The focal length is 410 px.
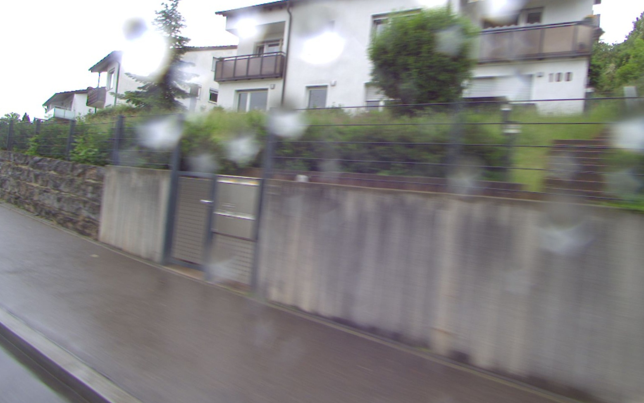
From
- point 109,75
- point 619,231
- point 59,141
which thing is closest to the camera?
point 619,231

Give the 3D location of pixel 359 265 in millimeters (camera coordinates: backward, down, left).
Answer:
(-4510, 690, -425)

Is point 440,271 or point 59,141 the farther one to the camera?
point 59,141

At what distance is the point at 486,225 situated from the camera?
3769 mm

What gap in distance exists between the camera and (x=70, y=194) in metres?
9.48

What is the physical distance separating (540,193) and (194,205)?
474cm

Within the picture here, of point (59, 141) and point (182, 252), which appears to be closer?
point (182, 252)

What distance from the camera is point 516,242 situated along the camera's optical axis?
3593mm

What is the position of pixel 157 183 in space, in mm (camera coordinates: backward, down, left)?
(-6867, -274, 2696)

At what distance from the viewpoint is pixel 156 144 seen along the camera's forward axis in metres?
7.37

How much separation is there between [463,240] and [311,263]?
1.83m

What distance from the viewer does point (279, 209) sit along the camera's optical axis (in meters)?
5.28

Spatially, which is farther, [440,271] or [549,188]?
[549,188]

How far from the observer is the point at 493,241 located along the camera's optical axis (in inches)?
146

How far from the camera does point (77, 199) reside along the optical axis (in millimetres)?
9073

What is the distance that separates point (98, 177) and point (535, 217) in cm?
854

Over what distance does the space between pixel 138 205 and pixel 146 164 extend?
0.72 metres

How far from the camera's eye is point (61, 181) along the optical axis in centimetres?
999

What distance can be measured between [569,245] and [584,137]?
21.7 feet

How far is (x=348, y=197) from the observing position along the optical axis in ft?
15.3

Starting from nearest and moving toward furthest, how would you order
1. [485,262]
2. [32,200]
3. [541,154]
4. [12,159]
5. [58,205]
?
1. [485,262]
2. [541,154]
3. [58,205]
4. [32,200]
5. [12,159]

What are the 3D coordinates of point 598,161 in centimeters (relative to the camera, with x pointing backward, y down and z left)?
(-612, -59, -431)

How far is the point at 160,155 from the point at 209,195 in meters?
1.74
